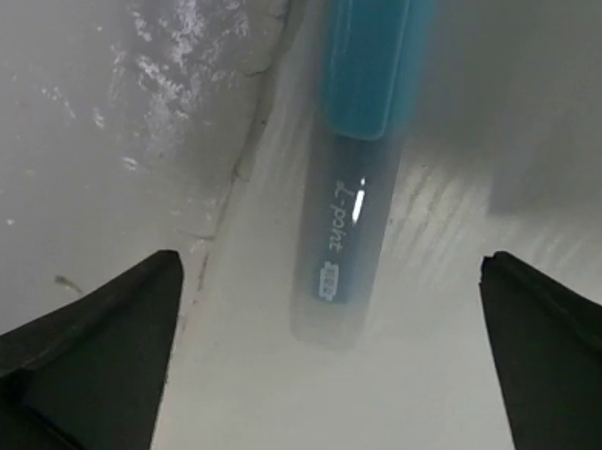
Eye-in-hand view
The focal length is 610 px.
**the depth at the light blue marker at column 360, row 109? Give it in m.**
Roughly 0.144 meters.

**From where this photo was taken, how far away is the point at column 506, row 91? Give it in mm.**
Roughly 137 millimeters.

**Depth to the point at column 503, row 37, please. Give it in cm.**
Roughly 13.1 centimeters.

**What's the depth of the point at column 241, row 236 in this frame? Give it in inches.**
Roughly 7.0 inches.

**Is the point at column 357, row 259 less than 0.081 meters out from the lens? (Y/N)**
N.

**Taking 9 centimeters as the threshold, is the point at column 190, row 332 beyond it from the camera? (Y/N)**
Y.

